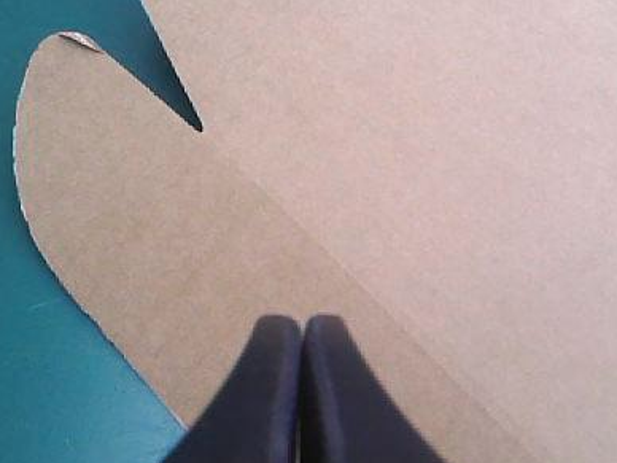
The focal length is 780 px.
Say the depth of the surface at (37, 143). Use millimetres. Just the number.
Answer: 383
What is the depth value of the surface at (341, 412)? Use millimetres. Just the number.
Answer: 91
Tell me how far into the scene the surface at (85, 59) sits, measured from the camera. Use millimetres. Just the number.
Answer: 387
